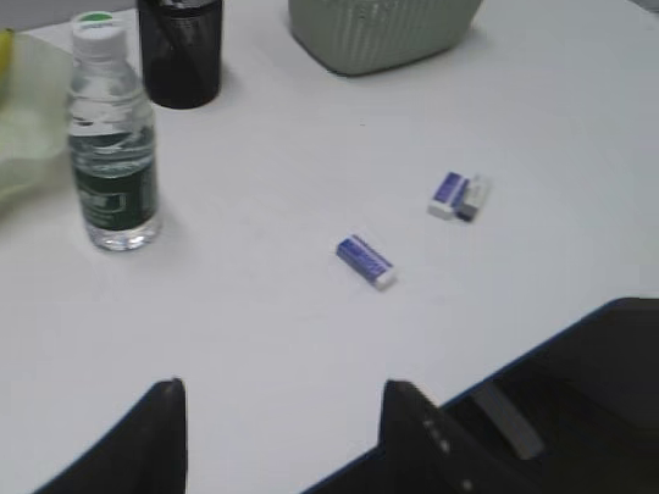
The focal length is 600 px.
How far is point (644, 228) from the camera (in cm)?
52.6
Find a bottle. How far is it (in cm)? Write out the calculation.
Pixel: (110, 110)
Edge pixels: (69, 134), (153, 128)
Apparent size = sqrt((153 - 69)^2 + (134 - 128)^2) = 84 px
Real size ≈ 5.4 cm
Depth = focal length * real size / apparent size = 600 * 5.4 / 84 = 38.6 cm
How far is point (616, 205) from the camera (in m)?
0.542
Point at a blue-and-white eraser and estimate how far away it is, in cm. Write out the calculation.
Pixel: (354, 250)
Edge pixels: (343, 241), (391, 282)
Apparent size = sqrt((391 - 343)^2 + (282 - 241)^2) = 63 px
Real size ≈ 4.9 cm
Depth = focal length * real size / apparent size = 600 * 4.9 / 63 = 46.7 cm
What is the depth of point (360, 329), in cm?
43.5
